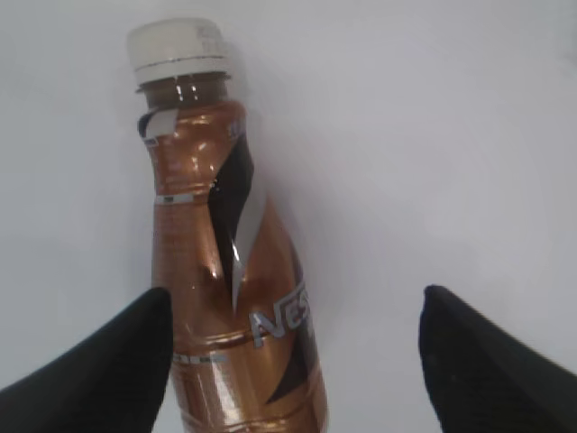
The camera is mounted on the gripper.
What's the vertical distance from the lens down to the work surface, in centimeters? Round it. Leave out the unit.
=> 19
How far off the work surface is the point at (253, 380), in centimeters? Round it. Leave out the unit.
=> 6
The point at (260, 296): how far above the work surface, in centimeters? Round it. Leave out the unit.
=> 5
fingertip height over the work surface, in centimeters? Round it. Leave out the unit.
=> 8
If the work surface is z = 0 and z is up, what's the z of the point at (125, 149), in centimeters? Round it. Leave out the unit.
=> 0
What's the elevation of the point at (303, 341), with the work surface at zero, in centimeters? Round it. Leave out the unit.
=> 5
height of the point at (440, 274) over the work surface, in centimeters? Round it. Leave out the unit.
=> 0
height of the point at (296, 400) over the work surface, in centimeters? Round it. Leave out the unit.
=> 5
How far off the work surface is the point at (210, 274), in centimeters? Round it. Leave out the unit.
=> 5
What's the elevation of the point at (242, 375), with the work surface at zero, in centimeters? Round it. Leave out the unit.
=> 6
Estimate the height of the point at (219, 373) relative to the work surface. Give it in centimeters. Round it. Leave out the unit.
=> 6
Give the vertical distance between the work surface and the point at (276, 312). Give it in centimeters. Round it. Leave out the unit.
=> 5
